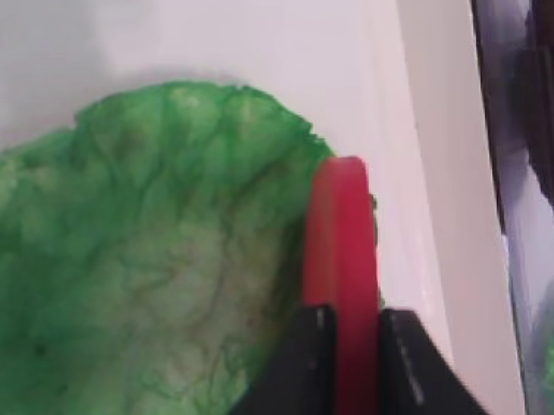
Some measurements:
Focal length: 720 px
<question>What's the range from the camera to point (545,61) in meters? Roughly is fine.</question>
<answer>It's 0.21 meters away.</answer>
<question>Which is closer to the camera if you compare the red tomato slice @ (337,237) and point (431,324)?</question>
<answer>The red tomato slice @ (337,237) is in front.</answer>
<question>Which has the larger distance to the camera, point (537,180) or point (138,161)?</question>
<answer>That would be point (537,180).</answer>
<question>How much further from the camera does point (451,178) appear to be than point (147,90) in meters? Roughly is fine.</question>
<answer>It's 0.06 meters deeper.</answer>
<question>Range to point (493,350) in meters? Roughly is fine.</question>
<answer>Roughly 0.24 meters from the viewpoint.</answer>
